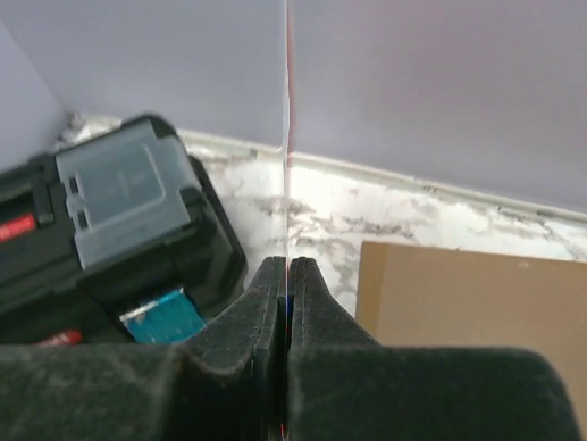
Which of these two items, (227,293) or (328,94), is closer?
(227,293)

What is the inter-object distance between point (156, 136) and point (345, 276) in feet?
0.973

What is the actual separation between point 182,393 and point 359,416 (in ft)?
0.050

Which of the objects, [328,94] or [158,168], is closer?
[158,168]

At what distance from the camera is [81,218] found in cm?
42.2

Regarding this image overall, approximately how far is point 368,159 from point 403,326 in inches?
10.03

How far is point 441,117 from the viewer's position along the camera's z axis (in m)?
0.557

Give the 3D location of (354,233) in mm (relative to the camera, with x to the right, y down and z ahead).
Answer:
(86, 18, 627)

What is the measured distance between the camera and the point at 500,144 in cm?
56.6

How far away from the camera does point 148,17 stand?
0.565 metres

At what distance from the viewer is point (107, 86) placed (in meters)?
0.713

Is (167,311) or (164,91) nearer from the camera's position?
(167,311)

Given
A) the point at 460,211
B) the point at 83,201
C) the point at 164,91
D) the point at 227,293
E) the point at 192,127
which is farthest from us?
the point at 192,127

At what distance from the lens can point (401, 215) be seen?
2.088 feet

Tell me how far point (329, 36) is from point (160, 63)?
26.1cm

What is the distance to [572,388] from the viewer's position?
500 mm

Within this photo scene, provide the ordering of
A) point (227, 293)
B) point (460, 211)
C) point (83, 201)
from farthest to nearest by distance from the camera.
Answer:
point (460, 211) > point (227, 293) > point (83, 201)

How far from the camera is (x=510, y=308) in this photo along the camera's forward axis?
21.71 inches

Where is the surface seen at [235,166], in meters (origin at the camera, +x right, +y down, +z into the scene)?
(-0.090, -0.085, 0.703)

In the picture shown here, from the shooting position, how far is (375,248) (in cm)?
61.0

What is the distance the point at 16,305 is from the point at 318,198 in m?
0.402

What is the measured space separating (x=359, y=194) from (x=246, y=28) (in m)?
0.277

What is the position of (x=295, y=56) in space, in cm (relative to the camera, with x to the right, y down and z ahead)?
(0.3, -20.3, 54.5)
